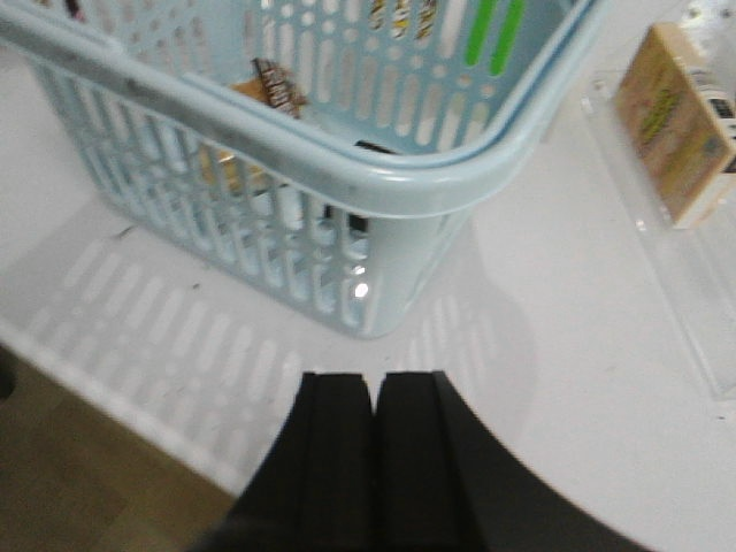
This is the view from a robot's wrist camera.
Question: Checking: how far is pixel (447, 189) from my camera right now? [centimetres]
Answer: Its depth is about 21.5 cm.

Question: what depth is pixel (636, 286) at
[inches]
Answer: It's 16.6 in away.

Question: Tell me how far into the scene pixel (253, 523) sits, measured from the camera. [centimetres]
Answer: Somewhere near 7.3 cm.

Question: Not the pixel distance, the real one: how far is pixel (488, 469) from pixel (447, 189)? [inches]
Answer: My estimate is 5.8 in.

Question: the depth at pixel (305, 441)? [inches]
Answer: Maybe 3.6 in.

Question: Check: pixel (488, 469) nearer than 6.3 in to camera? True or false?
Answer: True

